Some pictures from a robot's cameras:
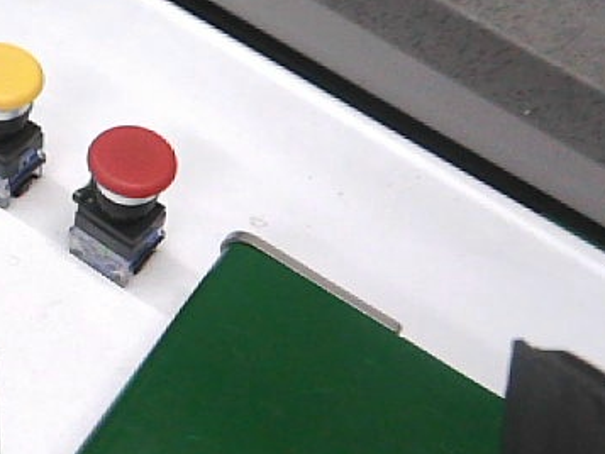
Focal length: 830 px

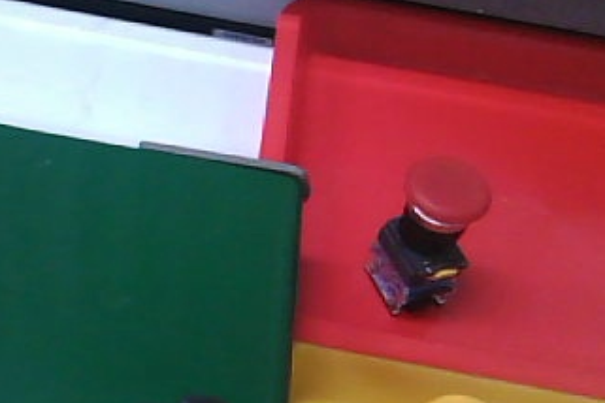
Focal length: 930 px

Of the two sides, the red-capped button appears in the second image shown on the right.
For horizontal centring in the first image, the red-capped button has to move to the right.
